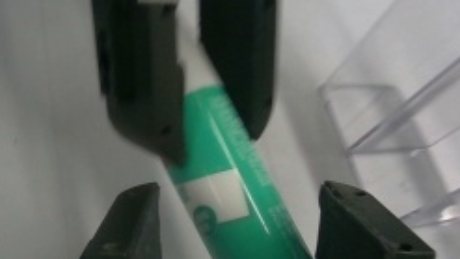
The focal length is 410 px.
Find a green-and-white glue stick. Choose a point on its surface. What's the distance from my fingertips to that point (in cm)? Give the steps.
Where the fingertips would meet: pixel (236, 215), depth ≈ 11.2 cm
Green-and-white glue stick: pixel (228, 192), depth ≈ 10.1 cm
Ahead = object depth - fingertip depth = 10.1 - 11.2 = -1.1 cm
Right of the fingertips ≈ -0.3 cm
Down from the fingertips ≈ -0.6 cm
Straight-line distance = √(ahead² + right² + down²) = √((-1.1)² + (-0.3)² + (-0.6)²) = 1.3 cm
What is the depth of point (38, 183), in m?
0.15
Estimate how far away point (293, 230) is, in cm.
10.3
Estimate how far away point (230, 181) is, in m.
0.10
